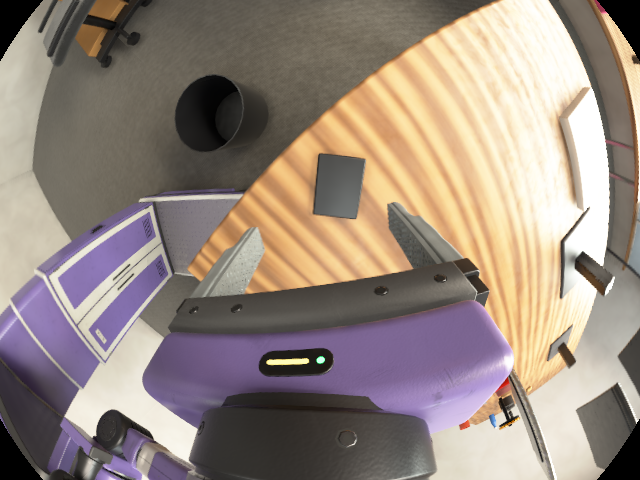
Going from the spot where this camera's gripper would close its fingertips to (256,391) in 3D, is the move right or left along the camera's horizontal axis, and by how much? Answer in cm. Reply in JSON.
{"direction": "left", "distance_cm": 1.7}

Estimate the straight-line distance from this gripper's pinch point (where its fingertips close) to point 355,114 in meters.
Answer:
0.236

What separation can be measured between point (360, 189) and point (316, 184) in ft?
0.245

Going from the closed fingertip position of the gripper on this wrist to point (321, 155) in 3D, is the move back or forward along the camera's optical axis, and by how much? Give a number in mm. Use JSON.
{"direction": "forward", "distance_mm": 154}

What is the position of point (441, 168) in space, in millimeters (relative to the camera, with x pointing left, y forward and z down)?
(-219, 342, -129)

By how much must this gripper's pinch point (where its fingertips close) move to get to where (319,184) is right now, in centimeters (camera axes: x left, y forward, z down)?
(0.4, 17.7, -8.3)

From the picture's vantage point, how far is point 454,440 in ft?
5.289

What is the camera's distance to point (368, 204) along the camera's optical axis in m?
0.382

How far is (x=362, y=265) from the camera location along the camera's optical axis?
0.441 meters

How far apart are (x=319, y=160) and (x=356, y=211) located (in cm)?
10.9

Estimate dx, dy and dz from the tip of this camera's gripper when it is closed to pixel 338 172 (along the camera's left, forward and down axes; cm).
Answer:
(-2.8, 16.6, -10.1)

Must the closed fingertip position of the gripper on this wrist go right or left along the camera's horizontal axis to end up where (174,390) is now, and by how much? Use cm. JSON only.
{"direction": "left", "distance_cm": 4.3}

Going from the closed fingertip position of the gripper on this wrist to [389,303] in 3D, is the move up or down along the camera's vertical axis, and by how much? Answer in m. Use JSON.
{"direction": "down", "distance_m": 0.029}

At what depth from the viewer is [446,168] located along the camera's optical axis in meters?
0.341

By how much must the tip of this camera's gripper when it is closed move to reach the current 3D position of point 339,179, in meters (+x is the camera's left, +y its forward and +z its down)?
(-0.030, 0.171, -0.090)

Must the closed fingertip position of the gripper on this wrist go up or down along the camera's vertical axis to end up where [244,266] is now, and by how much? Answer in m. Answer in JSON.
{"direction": "down", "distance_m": 0.029}

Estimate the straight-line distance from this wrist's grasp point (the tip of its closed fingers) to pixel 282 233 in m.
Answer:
0.242

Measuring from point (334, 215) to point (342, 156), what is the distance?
0.104 metres

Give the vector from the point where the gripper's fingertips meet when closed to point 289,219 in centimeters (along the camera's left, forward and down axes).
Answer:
(5.9, 21.7, -2.7)

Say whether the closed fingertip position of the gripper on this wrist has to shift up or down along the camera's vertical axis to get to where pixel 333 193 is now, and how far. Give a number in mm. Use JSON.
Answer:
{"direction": "up", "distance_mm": 68}
